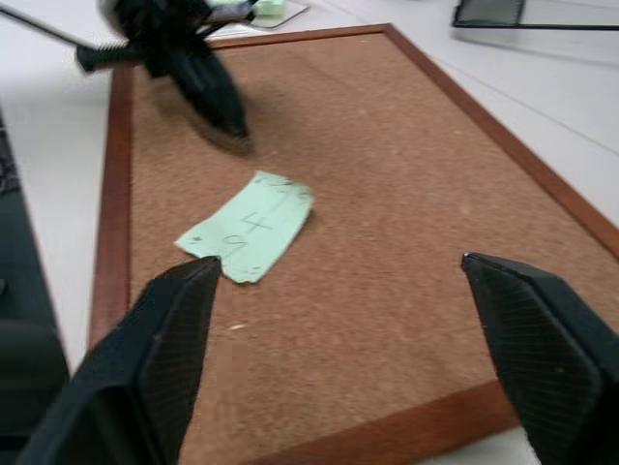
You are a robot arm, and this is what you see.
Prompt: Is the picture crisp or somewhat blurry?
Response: Somewhat blurry

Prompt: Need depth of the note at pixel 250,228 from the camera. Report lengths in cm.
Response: 22.1 centimeters

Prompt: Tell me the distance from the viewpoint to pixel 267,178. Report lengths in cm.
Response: 25.0 centimeters

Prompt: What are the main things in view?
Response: Cork board, green paper note, black gripper fingers, another black device, white table

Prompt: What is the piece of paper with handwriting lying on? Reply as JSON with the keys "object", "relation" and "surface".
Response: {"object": "green paper note", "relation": "on", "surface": "cork board"}

